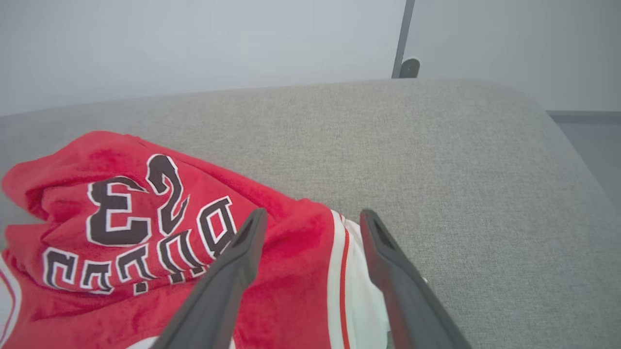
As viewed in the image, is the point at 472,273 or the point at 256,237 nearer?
the point at 256,237

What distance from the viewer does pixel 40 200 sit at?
206 millimetres

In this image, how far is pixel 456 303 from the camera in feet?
0.585

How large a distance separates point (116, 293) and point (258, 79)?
0.465 m

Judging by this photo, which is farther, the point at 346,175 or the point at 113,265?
the point at 346,175

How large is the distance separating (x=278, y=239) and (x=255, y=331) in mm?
63

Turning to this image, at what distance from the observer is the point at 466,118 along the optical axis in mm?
291

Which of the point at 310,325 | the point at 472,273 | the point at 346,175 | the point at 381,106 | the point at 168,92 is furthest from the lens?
the point at 168,92

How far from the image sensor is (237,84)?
0.537 meters

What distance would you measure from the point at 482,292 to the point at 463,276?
1.7 centimetres

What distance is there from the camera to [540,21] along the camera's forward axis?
0.484 metres

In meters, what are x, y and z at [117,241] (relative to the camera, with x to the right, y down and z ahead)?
(-0.148, 0.051, 0.181)

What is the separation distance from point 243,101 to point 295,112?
0.087 m

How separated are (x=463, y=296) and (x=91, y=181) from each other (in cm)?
33.5

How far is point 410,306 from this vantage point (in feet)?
0.215

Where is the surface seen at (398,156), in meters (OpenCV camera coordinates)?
(0.095, -0.019, 0.257)

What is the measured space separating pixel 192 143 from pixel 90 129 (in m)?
0.184

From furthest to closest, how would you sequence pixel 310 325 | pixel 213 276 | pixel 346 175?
1. pixel 346 175
2. pixel 310 325
3. pixel 213 276

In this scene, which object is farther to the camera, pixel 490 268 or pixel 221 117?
pixel 221 117

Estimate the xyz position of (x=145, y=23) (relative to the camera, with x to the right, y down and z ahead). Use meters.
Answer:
(-0.307, -0.282, 0.434)

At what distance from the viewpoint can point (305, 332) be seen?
6.34 inches

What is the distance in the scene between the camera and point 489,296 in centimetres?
18.0

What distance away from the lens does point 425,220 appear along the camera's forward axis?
0.704 feet
